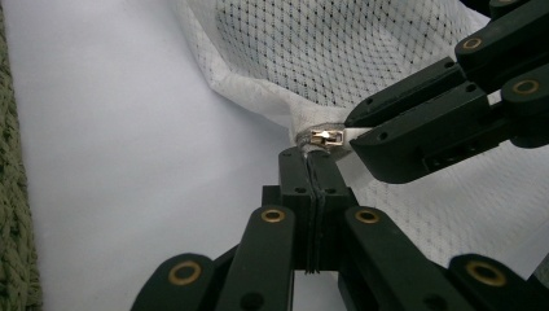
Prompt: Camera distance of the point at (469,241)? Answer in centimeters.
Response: Roughly 15.5 centimeters from the viewpoint.

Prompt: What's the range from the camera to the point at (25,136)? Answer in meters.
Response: Approximately 0.158 meters.

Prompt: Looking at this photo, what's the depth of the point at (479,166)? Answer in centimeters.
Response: 19.0 centimeters.

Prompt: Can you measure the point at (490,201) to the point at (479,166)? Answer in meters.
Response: About 0.027 meters, straight-line.

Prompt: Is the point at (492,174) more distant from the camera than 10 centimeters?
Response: Yes

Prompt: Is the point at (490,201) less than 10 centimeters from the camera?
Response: No

